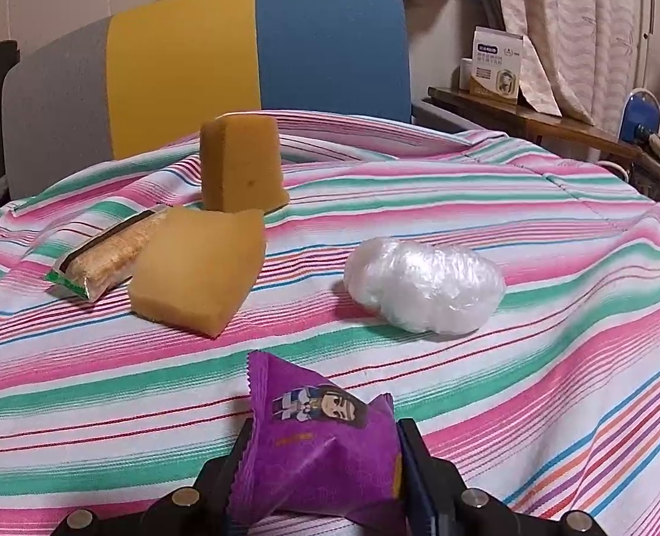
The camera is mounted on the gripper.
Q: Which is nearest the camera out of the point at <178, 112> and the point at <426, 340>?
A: the point at <426, 340>
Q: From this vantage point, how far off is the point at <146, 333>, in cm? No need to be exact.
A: 17 cm
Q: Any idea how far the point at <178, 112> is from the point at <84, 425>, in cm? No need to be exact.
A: 82 cm
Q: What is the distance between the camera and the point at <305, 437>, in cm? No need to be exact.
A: 8 cm
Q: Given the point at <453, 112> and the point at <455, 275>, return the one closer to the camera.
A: the point at <455, 275>
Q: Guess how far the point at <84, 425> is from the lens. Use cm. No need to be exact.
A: 12 cm
